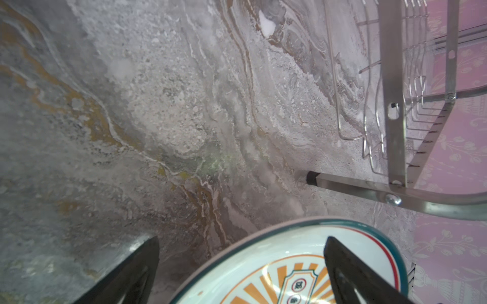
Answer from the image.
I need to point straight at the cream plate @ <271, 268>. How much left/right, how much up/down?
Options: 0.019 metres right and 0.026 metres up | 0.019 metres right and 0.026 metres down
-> 0.019 metres right and 0.026 metres down
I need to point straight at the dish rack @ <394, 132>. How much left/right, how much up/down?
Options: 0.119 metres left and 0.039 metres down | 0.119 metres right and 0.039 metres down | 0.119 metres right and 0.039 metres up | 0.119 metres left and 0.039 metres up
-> 0.119 metres right and 0.039 metres up
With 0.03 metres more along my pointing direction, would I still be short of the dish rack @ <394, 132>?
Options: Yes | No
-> Yes
